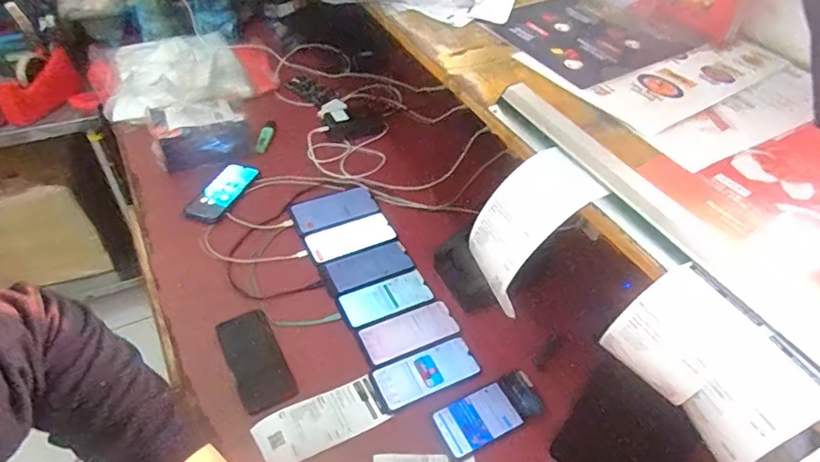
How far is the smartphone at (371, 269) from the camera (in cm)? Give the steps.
Opposite edges: (324, 282), (407, 253)
Real size across the view ≈ 15.7 cm
Size in the image = √((407 − 324)² + (282 − 253)²) = 88 px
Focal length ≈ 530 px
Depth = focal length × real size ÷ size in the image = 530 × 15.7 ÷ 88 = 94.6 cm
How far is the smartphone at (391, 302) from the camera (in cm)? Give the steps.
Opposite edges: (342, 315), (427, 285)
Real size across the view ≈ 15.4 cm
Size in the image = √((427 − 342)² + (315 − 285)²) = 90 px
Depth = focal length × real size ÷ size in the image = 530 × 15.4 ÷ 90 = 90.7 cm
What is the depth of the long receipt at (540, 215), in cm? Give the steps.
Opposite edges: (577, 163), (486, 283)
Real size across the view ≈ 15.1 cm
Size in the image = √((577 − 486)² + (283 − 163)²) = 151 px
Depth = focal length × real size ÷ size in the image = 530 × 15.1 ÷ 151 = 53.0 cm
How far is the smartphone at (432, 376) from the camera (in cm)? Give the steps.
Opposite edges: (378, 394), (470, 352)
Real size across the view ≈ 15.6 cm
Size in the image = √((470 − 378)² + (394 − 352)²) = 101 px
Depth = focal length × real size ÷ size in the image = 530 × 15.6 ÷ 101 = 81.9 cm
